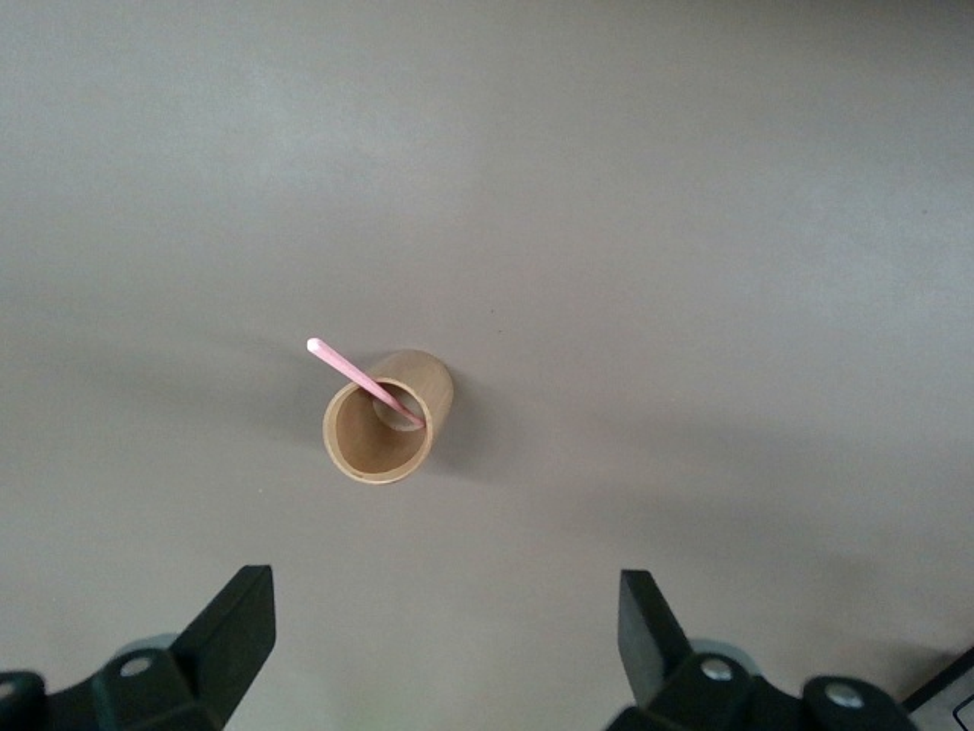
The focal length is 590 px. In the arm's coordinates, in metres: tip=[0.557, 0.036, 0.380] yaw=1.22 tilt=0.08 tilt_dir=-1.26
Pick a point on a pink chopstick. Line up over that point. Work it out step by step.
Pink chopstick: at (320, 349)
Spot straight below the gripper: (502, 363)
Offset right in the picture: about -0.095 m
Offset up in the picture: about 0.043 m
Picture right, in the arm's axes = (cos(yaw), sin(yaw)) = (cos(1.22), sin(1.22)) = (0.344, 0.939)
Picture up, in the arm's axes = (-sin(yaw), cos(yaw)) = (-0.939, 0.344)
Move = offset right * picture right + offset up * picture up = -0.095 * (0.344, 0.939) + 0.043 * (-0.939, 0.344) = (-0.073, -0.074) m
Goal = tip + move = (0.557, 0.036) + (-0.073, -0.074) = (0.484, -0.038) m
Distance to move = sqrt((-0.073)^2 + (-0.074)^2) = 0.104 m
Lined up to begin with (within 0.02 m)? 0.104 >= 0.02, so no
